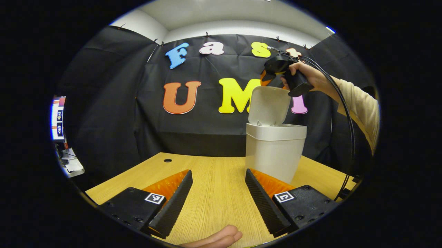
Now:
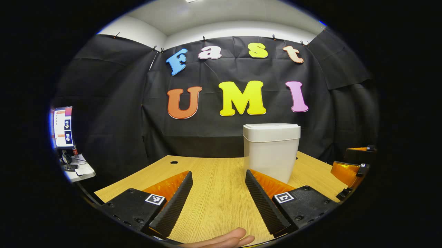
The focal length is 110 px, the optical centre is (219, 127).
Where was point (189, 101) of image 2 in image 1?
[187, 96]
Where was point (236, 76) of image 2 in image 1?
[238, 73]
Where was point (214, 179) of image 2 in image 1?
[213, 180]
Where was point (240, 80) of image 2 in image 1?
[241, 77]
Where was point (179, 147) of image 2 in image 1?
[173, 144]
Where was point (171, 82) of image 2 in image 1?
[169, 75]
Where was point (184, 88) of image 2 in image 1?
[182, 82]
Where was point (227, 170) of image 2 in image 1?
[225, 170]
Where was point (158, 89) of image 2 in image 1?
[154, 82]
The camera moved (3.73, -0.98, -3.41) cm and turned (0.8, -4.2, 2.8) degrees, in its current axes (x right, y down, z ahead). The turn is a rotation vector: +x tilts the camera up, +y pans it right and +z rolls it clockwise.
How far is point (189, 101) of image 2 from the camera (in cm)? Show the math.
In image 1: (187, 96)
Lens distortion: too large to triangulate
Estimated depth ≈ 78.2 cm
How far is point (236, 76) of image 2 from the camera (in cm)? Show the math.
In image 1: (238, 73)
Lens distortion: too large to triangulate
Estimated depth ≈ 76.3 cm
